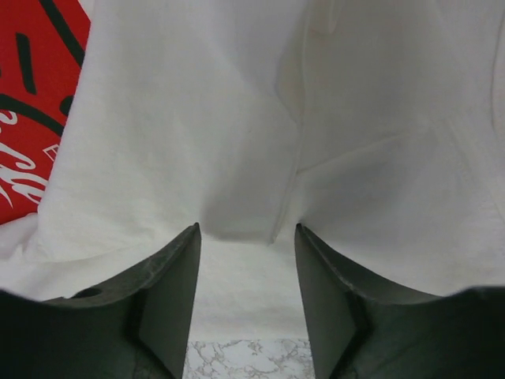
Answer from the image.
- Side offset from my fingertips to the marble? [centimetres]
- Roughly 2.1 cm to the right.
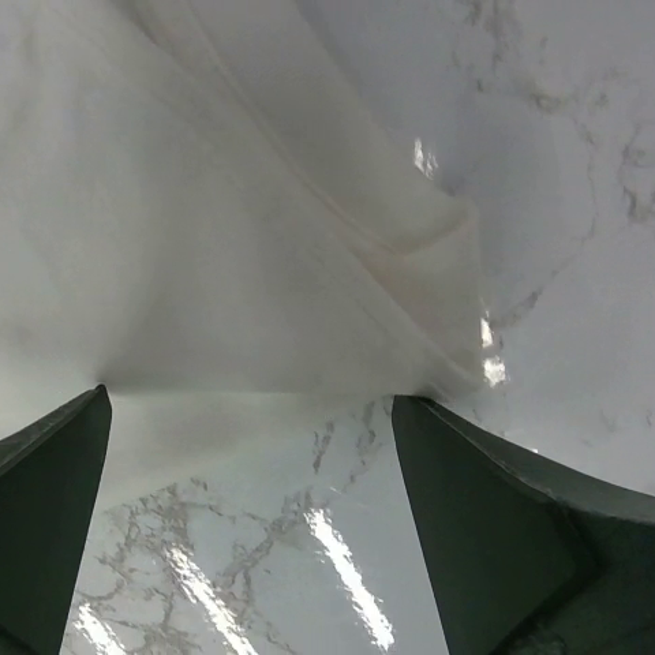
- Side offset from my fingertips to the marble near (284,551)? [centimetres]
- Roughly 1.1 cm to the right.
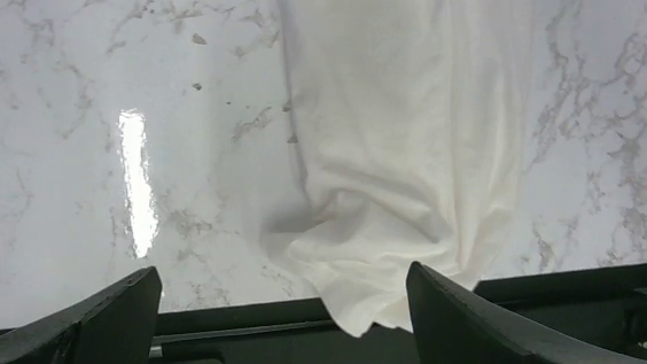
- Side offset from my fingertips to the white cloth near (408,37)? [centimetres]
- Roughly 10.1 cm to the right.
